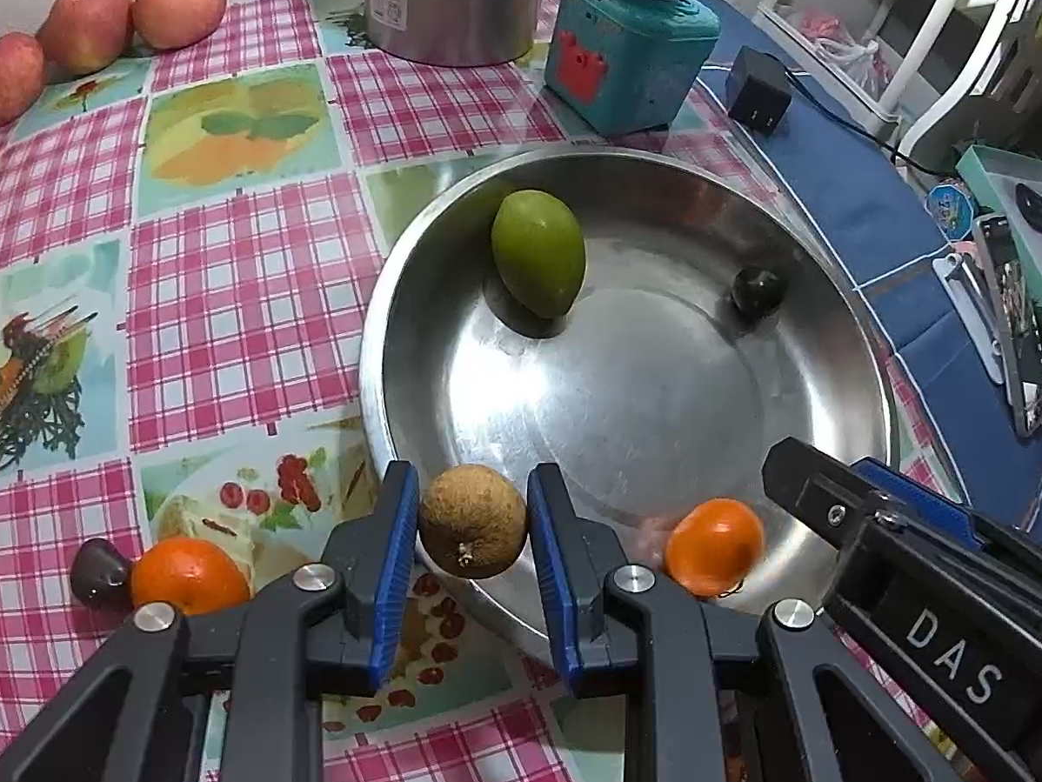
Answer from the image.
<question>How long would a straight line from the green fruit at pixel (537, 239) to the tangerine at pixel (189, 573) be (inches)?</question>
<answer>around 6.8 in</answer>
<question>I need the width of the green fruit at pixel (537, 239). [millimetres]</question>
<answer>around 37 mm</answer>
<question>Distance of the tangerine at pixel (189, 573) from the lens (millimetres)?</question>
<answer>around 134 mm</answer>
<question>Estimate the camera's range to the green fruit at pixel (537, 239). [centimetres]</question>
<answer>around 20.8 cm</answer>
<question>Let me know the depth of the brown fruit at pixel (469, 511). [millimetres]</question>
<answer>around 111 mm</answer>
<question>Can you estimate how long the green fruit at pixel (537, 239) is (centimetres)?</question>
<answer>around 5.4 cm</answer>
